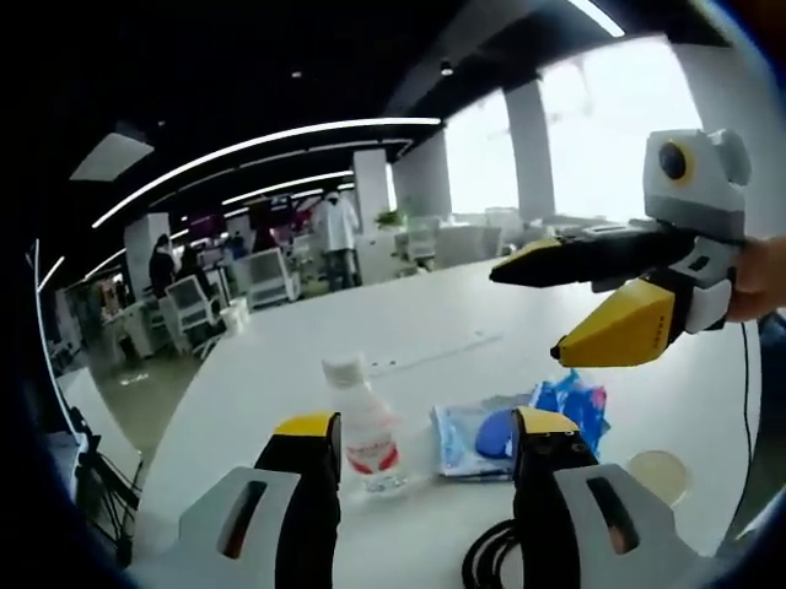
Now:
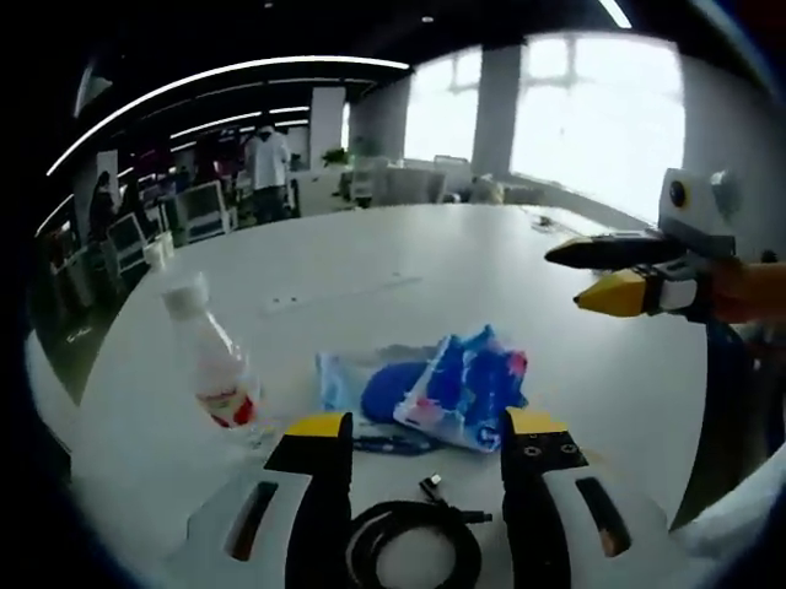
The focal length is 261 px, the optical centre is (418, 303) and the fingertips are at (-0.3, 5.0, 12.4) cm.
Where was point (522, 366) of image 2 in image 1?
[602, 399]
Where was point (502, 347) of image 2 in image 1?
[585, 386]
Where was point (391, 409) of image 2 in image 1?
[502, 447]
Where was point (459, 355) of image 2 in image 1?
[553, 396]
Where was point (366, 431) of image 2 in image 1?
[484, 467]
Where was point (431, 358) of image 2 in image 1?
[528, 403]
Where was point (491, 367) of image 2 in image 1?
[579, 404]
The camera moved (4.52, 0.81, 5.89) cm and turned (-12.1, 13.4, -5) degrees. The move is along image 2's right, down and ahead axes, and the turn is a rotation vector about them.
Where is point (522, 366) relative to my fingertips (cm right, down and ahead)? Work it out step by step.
Same point in image 1: (602, 399)
Lens distortion: too large to triangulate
Estimated depth: about 26.8 cm
Right of the camera: about 11.5 cm
Down from the camera: about 7.0 cm
Offset = (right, down, depth) - fingertips = (11.5, 7.0, 26.8) - (-0.3, 5.0, 12.4) = (11.8, 2.0, 14.4) cm
Would the fingertips close on that exact spot? no
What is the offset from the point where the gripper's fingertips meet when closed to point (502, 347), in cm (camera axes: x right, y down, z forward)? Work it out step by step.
Same point in image 1: (585, 386)
Lens distortion: too large to triangulate
Estimated depth: about 29.2 cm
Right of the camera: about 9.9 cm
Down from the camera: about 5.2 cm
Offset = (right, down, depth) - fingertips = (9.9, 5.2, 29.2) - (-0.3, 5.0, 12.4) = (10.2, 0.2, 16.8) cm
Would the fingertips close on that exact spot? no
